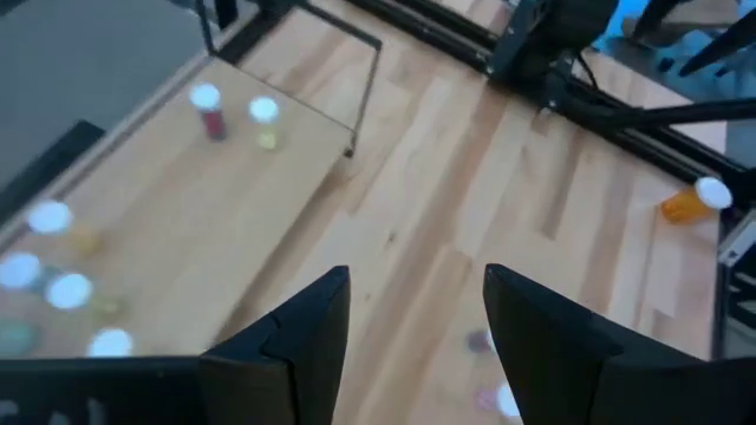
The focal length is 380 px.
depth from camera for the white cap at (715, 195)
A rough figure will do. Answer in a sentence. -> The camera sees the white cap at (715, 195) at a depth of 20 in.
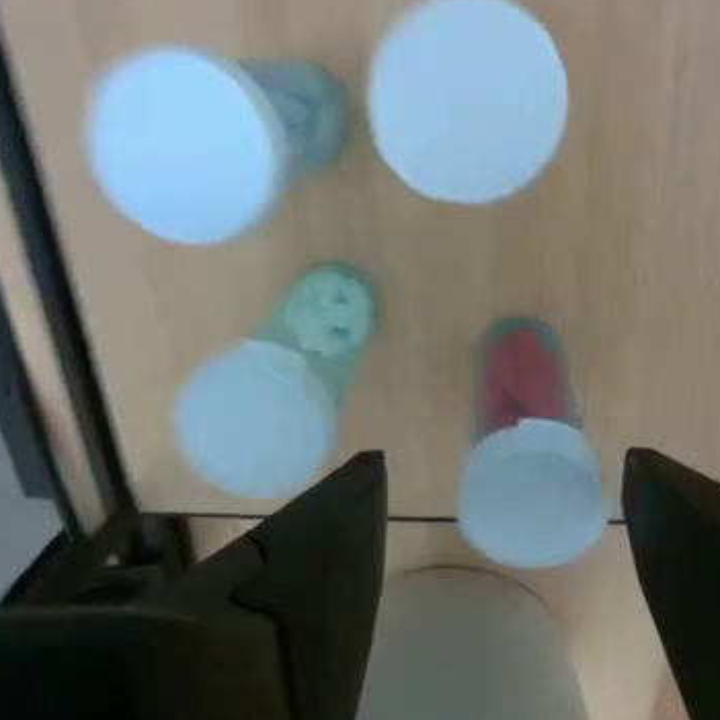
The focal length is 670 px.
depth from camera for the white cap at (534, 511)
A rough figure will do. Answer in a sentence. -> The camera sees the white cap at (534, 511) at a depth of 5 in.
